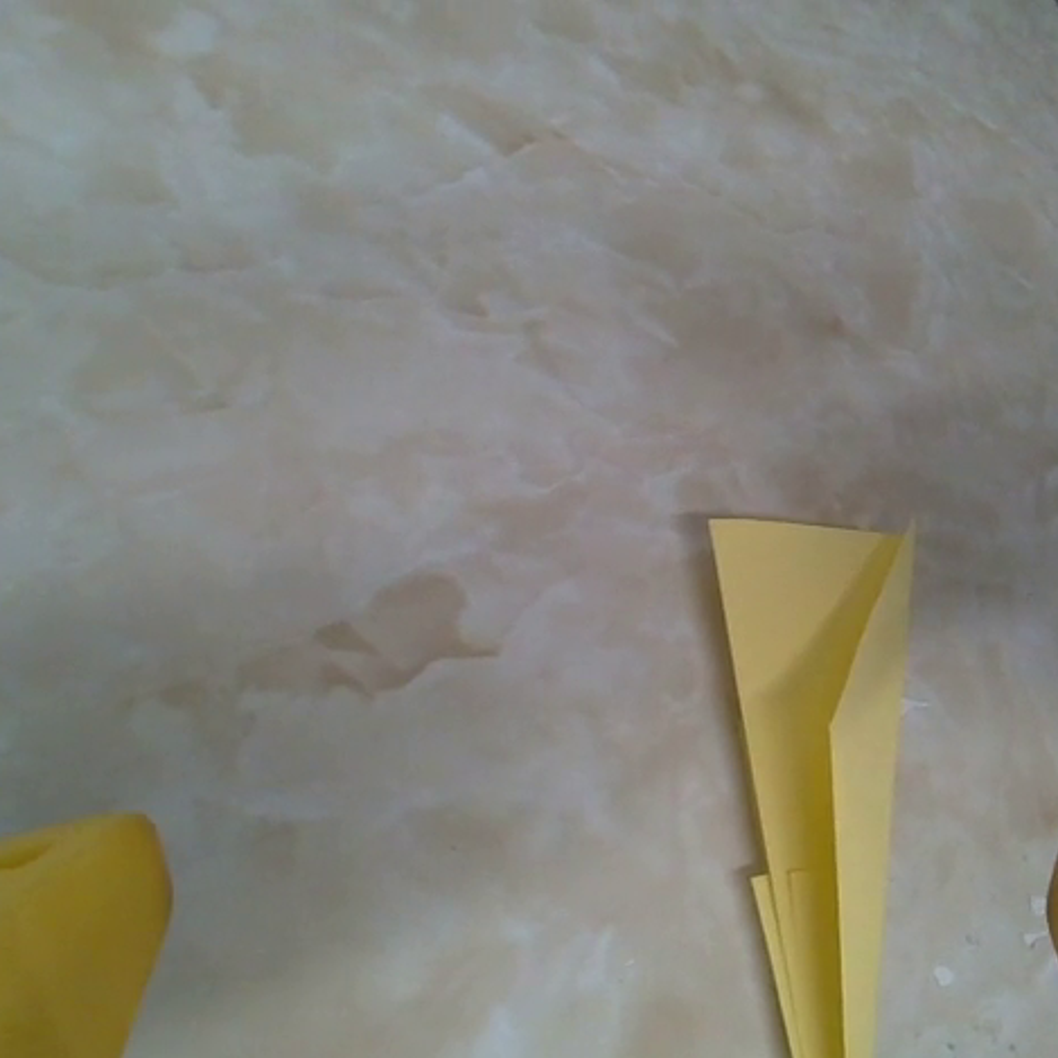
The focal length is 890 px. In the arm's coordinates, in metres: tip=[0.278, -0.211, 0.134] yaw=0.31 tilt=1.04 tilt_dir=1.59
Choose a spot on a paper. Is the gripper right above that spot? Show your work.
Paper: pixel (813, 596)
Going straight down, the gripper lands at: (355, 955)
Gap right in the picture: about 0.123 m
Gap up in the picture: about 0.105 m
Picture right, in the arm's axes = (cos(yaw), sin(yaw)) = (cos(0.31), sin(0.31)) = (0.952, 0.305)
Picture up, in the arm's axes = (-sin(yaw), cos(yaw)) = (-0.305, 0.952)
Move = gap right * picture right + gap up * picture up = 0.123 * (0.952, 0.305) + 0.105 * (-0.305, 0.952) = (0.085, 0.137) m
New position = tip + move = (0.278, -0.211) + (0.085, 0.137) = (0.363, -0.074) m
Length of the move = sqrt(0.085^2 + 0.137^2) = 0.161 m
Lined up (within 0.02 m)? 0.161 >= 0.02, so no
